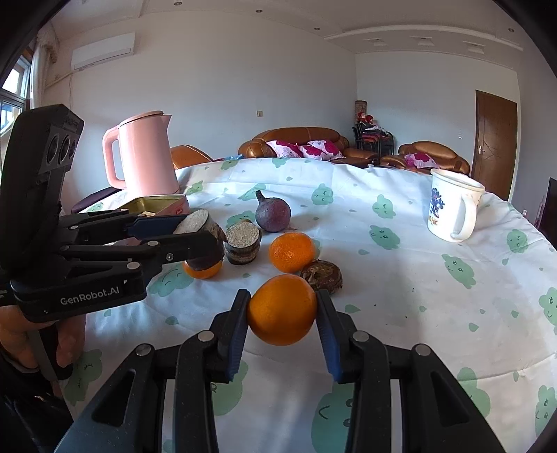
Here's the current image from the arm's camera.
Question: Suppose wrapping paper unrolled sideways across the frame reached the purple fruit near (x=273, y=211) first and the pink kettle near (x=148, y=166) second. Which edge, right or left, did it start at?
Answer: right

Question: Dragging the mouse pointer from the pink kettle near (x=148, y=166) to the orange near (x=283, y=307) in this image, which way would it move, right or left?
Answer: right

